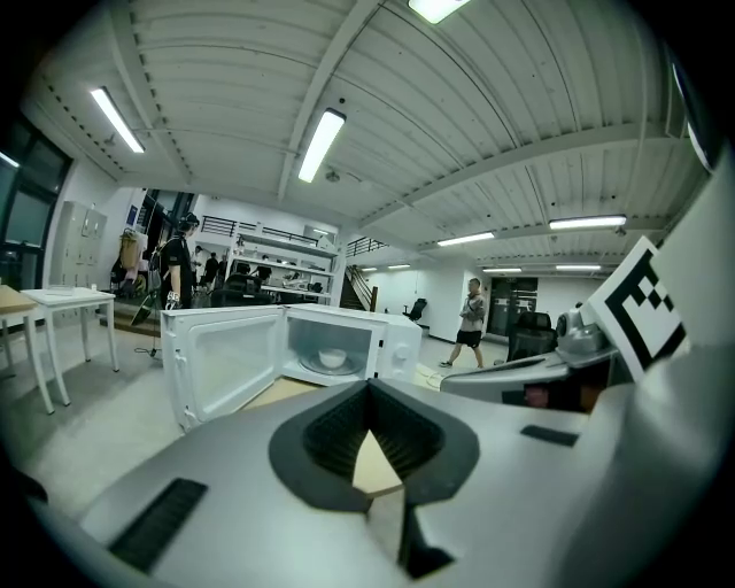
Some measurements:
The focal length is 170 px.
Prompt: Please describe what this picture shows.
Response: A wide-angle view past a gripper shows an open microwave with a bowl inside, set in a large indoor workspace with white tables, fluorescent ceiling lights and several people in the background.

Prompt: Does pixel (507, 307) or the bowl at pixel (332, 358) sit farther from the camera? Use a full sentence.
Response: Comparing pixel (507, 307) with the bowl at pixel (332, 358), the object at greater depth is pixel (507, 307).

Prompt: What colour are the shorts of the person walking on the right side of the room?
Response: The shorts are black.

Prompt: Checking: how far is pixel (325, 214) from my camera right now? Tell me briefly.
Response: The camera sees pixel (325, 214) at a depth of 3.60 m.

Prompt: Need the farther of pixel (405, 233) and pixel (488, 285) from the camera. Use a full sentence.
Response: Between pixel (405, 233) and pixel (488, 285), the one lying at greater depth is pixel (488, 285).

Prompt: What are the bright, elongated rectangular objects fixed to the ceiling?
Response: Fluorescent-style ceiling lights.

Prompt: Is the camera more than 3 m away from pixel (347, 159)?
Response: no

